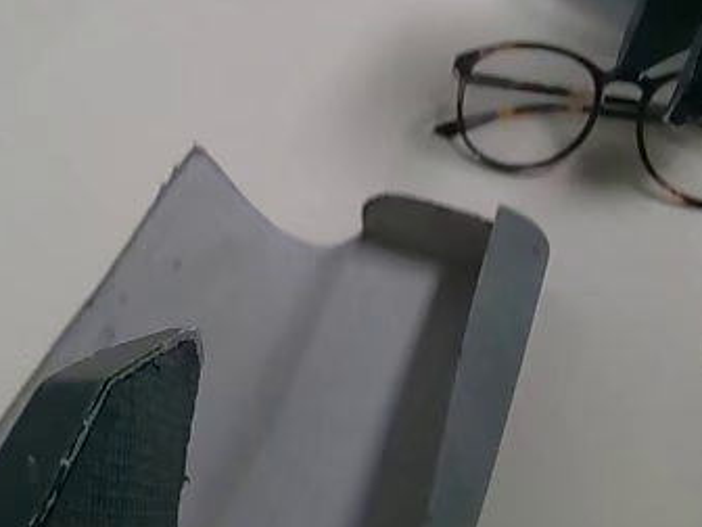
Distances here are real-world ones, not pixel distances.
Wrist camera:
(1) How much is the distance from point (197, 266) to point (38, 456)? Tell me briefly.
Solution: Close to 21.0 centimeters.
(2) i need the depth for point (512, 505)
Tell me briefly.
Solution: 20.6 centimeters.
(3) Tell me which of point (143, 394) and point (680, 176) is more distant from the lens. Answer in a sentence.
Solution: Point (680, 176) is farther.
(4) What's the straight distance from point (358, 519) over to point (512, 505)? Tell me briefly.
Solution: 3.9 centimeters
(5) From the camera, how far is point (358, 519)? Answer in a sentence.
Solution: I'd estimate 20.9 centimeters.
(6) What depth does the camera see point (525, 390) at? Answer in a sentence.
Solution: The depth is 22.9 centimeters.
(7) How much distance lies between point (143, 394) and point (680, 176), point to point? Answer in a sentence.
Solution: I'd say 24.1 centimeters.
(8) Point (197, 266) is less than 60 centimeters from camera, true?
Solution: Yes
